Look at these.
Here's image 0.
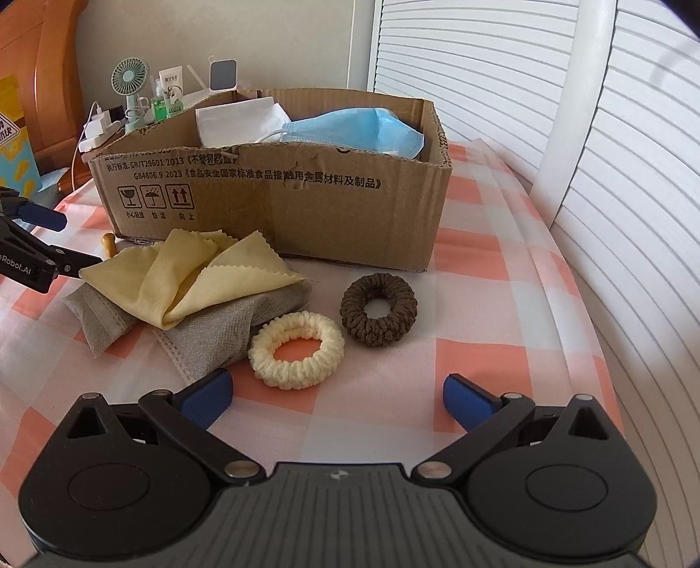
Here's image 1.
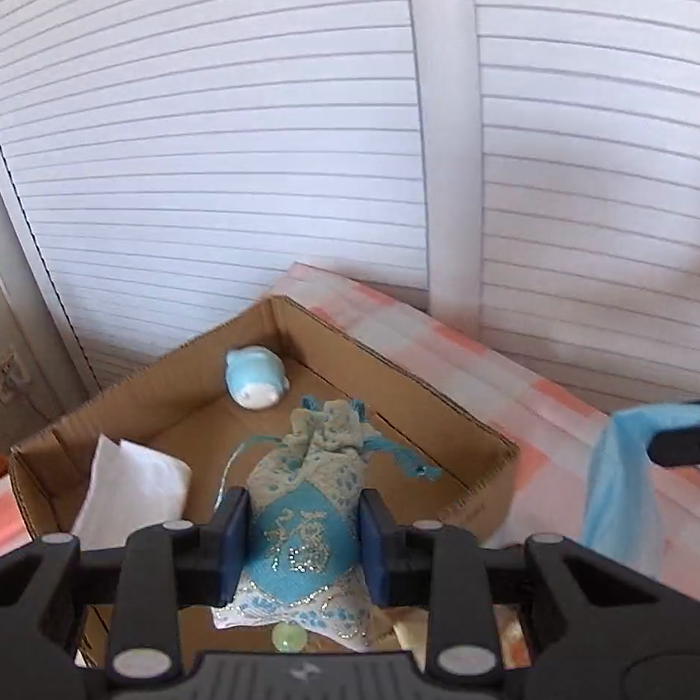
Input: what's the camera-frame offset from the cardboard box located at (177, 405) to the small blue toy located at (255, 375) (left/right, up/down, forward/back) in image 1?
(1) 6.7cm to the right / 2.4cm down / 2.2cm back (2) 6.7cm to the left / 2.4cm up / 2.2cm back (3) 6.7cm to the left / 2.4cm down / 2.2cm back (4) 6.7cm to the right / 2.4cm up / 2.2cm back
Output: (4)
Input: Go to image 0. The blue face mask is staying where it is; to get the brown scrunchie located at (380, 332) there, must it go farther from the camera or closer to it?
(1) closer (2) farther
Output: (2)
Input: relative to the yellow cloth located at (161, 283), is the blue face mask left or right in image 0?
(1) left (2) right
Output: (2)
